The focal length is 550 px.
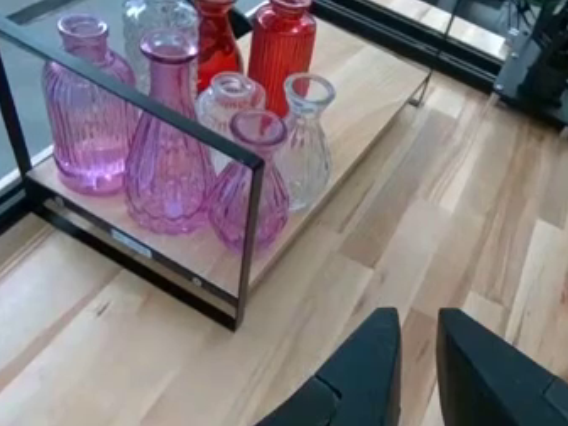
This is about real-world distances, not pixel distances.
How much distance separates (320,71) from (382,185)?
15.0 centimetres

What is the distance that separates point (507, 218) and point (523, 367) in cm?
53.9

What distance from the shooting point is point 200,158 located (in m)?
0.408

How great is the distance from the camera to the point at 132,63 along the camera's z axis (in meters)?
0.449

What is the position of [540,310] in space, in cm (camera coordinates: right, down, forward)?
(24.4, 9.3, 48.8)

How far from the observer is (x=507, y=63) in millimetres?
741

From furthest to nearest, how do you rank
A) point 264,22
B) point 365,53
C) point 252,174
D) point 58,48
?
point 365,53 → point 264,22 → point 58,48 → point 252,174

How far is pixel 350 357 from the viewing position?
8.0 centimetres

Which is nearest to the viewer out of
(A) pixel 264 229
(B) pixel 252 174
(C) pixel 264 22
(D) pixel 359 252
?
(B) pixel 252 174

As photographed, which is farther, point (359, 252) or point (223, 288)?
point (359, 252)

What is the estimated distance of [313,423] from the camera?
0.061m

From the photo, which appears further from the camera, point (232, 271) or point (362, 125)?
point (362, 125)

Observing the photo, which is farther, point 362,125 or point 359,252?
point 362,125

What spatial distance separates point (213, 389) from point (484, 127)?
47.7cm

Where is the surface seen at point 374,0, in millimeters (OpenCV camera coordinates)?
(138, -320, 828)

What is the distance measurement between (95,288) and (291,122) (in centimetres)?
20.0

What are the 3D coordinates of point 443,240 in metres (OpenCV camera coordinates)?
(0.161, 0.028, 0.534)

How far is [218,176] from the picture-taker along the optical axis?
40.6cm

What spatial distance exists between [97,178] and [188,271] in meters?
0.103

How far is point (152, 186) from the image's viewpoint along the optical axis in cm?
41.5

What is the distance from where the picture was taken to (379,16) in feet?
2.624

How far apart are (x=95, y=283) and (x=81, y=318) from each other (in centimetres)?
3.3

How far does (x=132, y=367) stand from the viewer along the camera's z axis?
0.409 metres
